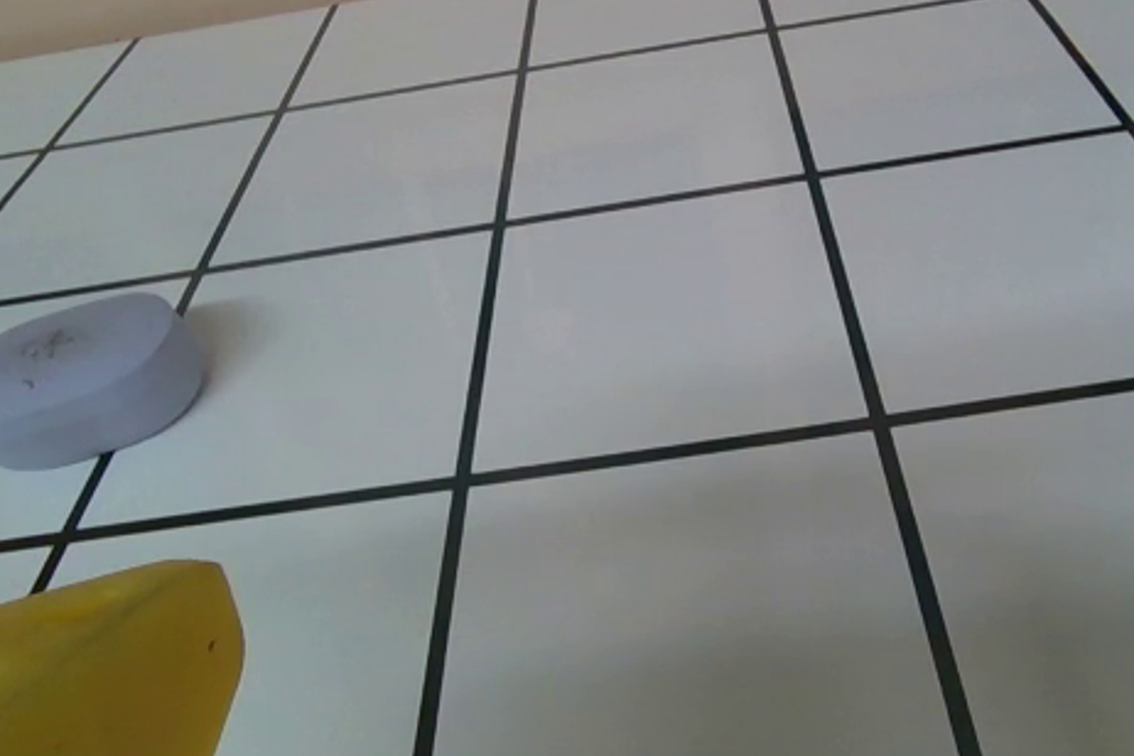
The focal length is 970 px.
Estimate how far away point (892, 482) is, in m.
0.214
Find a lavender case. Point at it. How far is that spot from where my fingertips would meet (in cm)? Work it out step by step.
Where the fingertips would meet: pixel (713, 608), depth: about 9.3 cm
Lavender case: pixel (67, 376), depth: about 24.4 cm
Forward = object depth - fingertip depth = 24.4 - 9.3 = 15.1 cm
Right of the fingertips: about -16.0 cm
Down from the fingertips: about -0.2 cm
Straight-line distance = sqrt(forward^2 + right^2 + down^2) = sqrt(15.1^2 + (-16.0)^2 + (-0.2)^2) = 22.0 cm
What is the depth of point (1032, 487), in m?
0.208
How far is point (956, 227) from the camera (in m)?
0.276
